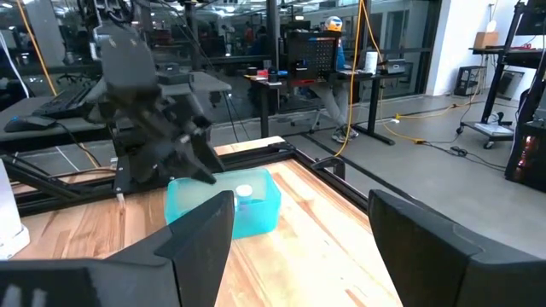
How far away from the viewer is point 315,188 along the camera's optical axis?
23.18 inches

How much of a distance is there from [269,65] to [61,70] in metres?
2.178

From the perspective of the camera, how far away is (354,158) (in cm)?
275.0

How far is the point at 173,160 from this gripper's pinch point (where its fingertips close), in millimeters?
334

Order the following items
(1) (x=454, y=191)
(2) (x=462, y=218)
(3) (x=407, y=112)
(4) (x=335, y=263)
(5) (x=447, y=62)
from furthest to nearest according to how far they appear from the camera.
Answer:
(5) (x=447, y=62) > (3) (x=407, y=112) > (1) (x=454, y=191) > (2) (x=462, y=218) > (4) (x=335, y=263)

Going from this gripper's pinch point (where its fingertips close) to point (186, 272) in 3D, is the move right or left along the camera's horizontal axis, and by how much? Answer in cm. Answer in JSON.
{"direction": "left", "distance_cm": 3.2}

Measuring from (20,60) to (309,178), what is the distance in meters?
3.591

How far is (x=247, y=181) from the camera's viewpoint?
515mm

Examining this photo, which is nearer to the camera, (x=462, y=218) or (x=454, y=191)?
(x=462, y=218)

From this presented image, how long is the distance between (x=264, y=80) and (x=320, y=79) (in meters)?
0.506

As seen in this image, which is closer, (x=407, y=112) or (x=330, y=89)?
(x=330, y=89)

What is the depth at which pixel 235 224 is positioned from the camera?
43.7 cm

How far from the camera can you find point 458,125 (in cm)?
361.6

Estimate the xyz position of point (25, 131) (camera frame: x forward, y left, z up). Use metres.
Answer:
(0.765, 0.713, 0.061)

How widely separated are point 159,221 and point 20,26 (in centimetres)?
352.4

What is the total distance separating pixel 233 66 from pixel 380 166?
6.978 feet

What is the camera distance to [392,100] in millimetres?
4793

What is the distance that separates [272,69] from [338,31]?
2.197 feet

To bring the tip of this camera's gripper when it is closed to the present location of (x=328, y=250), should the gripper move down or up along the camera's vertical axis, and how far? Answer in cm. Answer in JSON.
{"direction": "down", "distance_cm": 12.9}

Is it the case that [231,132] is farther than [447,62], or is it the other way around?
[447,62]

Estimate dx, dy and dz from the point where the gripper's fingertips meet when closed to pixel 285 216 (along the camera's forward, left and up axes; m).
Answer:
(0.392, -0.002, -0.095)

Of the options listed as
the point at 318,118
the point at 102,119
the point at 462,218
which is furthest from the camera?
the point at 318,118

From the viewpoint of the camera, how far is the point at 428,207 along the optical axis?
195.1 centimetres

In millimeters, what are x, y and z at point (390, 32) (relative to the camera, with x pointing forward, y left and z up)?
(4397, -1792, 1943)

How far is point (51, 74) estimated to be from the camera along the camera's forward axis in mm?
2837

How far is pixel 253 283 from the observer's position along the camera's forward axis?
1.195 ft

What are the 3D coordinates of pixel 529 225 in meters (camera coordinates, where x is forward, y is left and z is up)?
(1.751, -1.609, -0.463)
